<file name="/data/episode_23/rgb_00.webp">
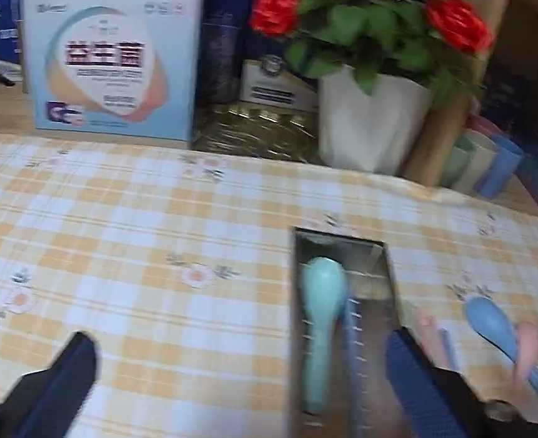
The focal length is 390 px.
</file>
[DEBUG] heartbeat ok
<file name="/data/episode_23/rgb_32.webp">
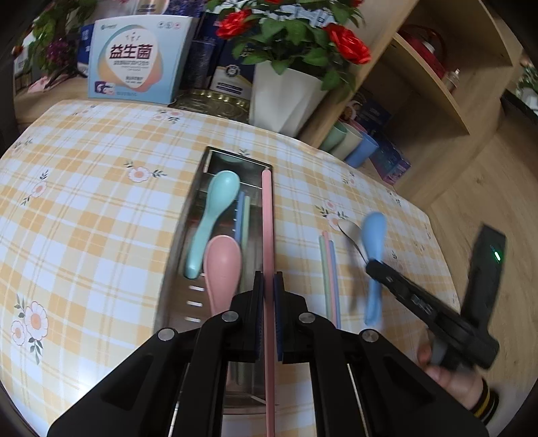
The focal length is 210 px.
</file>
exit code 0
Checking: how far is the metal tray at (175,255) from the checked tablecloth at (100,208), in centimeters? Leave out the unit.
12.7
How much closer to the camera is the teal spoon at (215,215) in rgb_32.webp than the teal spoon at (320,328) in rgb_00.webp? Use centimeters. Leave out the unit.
8.4
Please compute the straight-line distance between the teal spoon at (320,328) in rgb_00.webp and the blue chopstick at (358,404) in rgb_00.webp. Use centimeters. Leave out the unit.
7.1
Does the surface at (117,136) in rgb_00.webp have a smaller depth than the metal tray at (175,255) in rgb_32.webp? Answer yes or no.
No
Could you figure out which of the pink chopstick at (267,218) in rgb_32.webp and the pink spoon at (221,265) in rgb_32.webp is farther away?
pink spoon
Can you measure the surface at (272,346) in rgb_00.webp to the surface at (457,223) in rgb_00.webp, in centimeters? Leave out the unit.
33.8
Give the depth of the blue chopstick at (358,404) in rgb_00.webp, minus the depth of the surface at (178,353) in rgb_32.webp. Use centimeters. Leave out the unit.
21.5
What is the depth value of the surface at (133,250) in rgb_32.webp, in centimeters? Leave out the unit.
17.8
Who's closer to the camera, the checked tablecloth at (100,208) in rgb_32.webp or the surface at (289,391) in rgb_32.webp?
surface at (289,391) in rgb_32.webp
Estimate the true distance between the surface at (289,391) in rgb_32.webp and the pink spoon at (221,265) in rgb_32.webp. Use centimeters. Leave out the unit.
14.7
